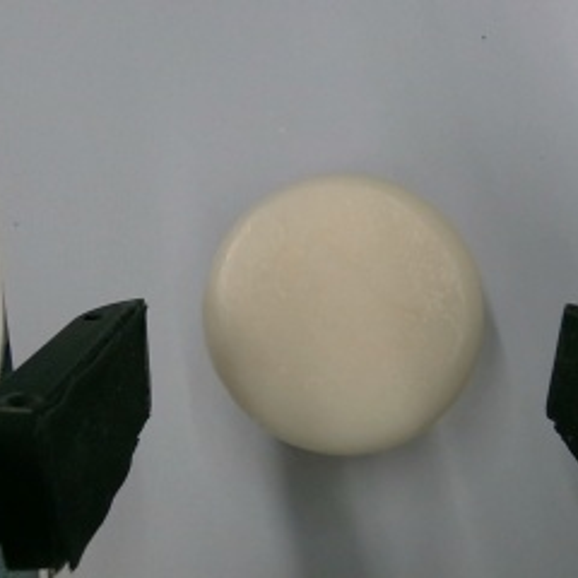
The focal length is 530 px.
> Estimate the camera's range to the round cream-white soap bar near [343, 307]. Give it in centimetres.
11.6 centimetres
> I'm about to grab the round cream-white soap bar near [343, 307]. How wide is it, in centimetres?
6.2 centimetres
